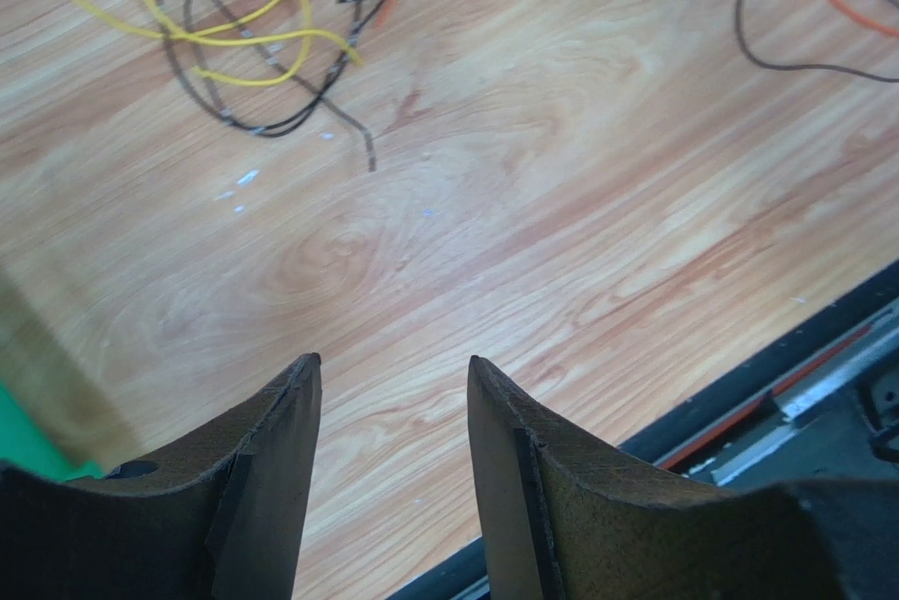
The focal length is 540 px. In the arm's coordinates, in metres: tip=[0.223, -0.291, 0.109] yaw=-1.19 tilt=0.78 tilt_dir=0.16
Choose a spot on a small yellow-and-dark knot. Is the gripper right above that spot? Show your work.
Small yellow-and-dark knot: pixel (251, 42)
Spot straight below the gripper: (350, 320)
Offset right in the image ≈ -0.041 m
Offset up in the image ≈ 0.116 m
Image right, in the arm's axes = (cos(yaw), sin(yaw)) = (cos(-1.19), sin(-1.19)) = (0.372, -0.928)
Image up, in the arm's axes = (-sin(yaw), cos(yaw)) = (0.928, 0.372)
Move = offset right × image right + offset up × image up = -0.041 × (0.372, -0.928) + 0.116 × (0.928, 0.372) = (0.092, 0.081) m
Goal = tip + move = (0.223, -0.291) + (0.092, 0.081) = (0.315, -0.210) m
Length of the move = √(0.092² + 0.081²) = 0.123 m
Lined up (within 0.02 m)? 0.123 ≥ 0.02, so no
